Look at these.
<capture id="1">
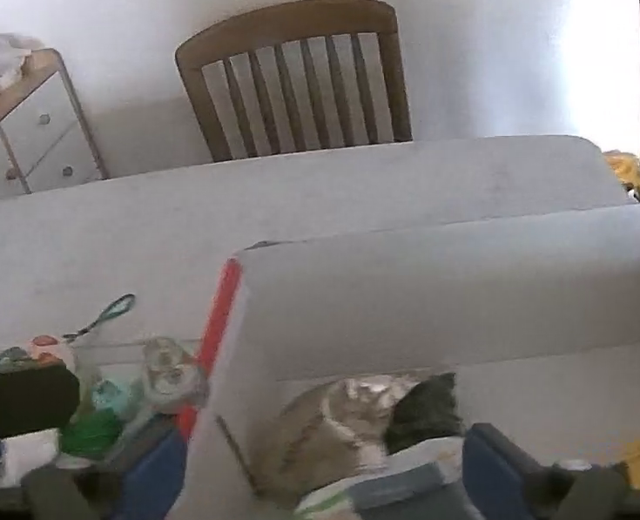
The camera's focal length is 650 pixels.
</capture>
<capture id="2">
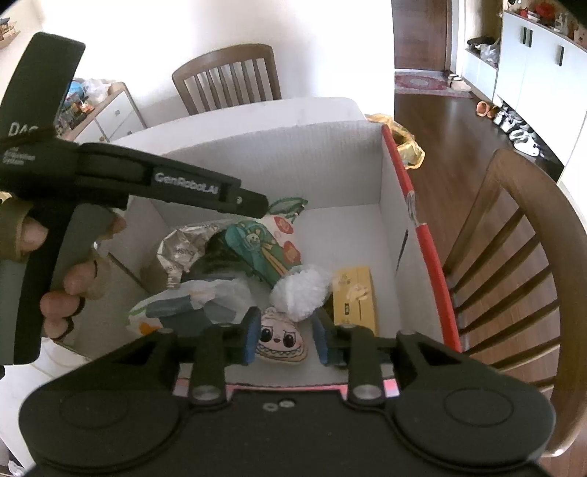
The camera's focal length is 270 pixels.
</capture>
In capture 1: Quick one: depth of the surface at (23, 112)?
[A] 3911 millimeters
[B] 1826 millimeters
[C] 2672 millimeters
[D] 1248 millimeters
D

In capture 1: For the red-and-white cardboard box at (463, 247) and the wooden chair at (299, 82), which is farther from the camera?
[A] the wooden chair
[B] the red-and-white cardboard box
A

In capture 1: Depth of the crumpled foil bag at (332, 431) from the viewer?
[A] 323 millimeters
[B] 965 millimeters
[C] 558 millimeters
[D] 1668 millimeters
A

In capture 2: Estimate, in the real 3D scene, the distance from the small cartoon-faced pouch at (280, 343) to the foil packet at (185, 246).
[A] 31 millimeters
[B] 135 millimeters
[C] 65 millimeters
B

